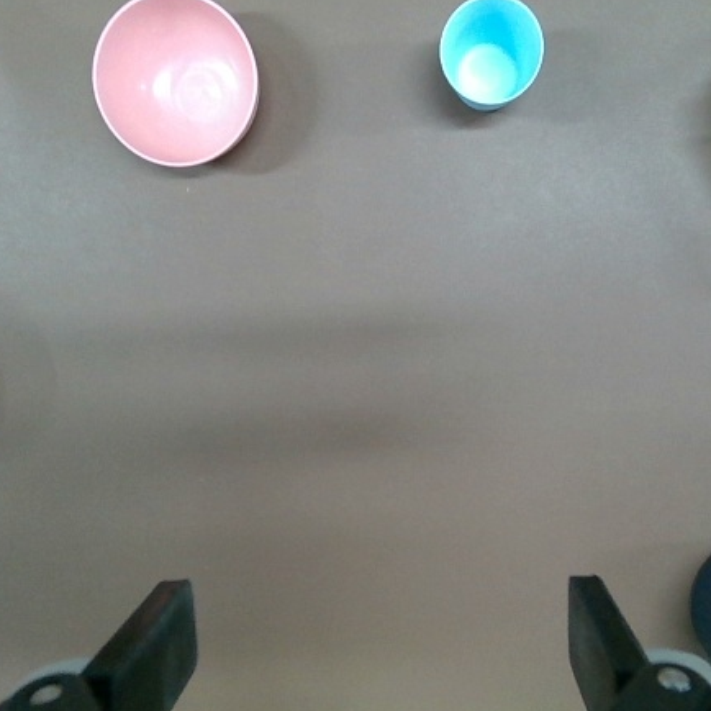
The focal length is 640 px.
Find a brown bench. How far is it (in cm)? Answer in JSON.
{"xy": [425, 402], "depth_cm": 59.2}
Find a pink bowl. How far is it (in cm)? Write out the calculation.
Location: (174, 76)
Edge pixels: (92, 78), (259, 78)
Apparent size = 259 − 92 = 167 px
Actual size ≈ 13.7 cm
Distance = focal length × actual size ÷ apparent size = 640 × 13.7 ÷ 167 = 52.5 cm
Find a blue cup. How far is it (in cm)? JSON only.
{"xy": [490, 49], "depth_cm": 53.2}
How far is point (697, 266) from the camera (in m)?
0.560
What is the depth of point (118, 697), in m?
0.113
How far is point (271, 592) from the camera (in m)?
0.633
